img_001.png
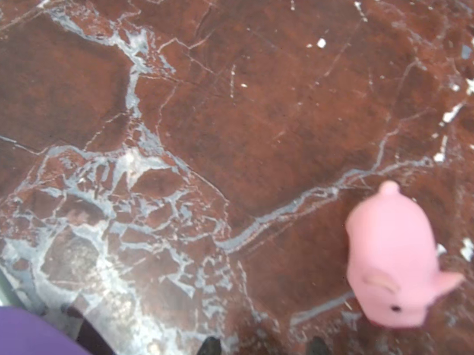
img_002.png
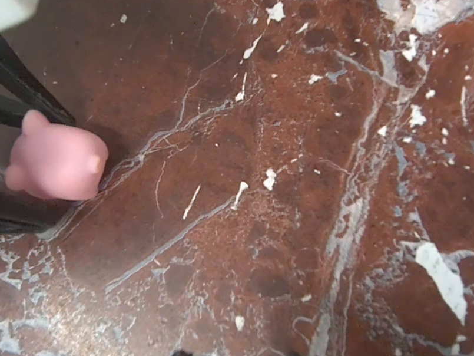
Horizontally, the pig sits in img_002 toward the left.
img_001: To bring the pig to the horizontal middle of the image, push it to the left.
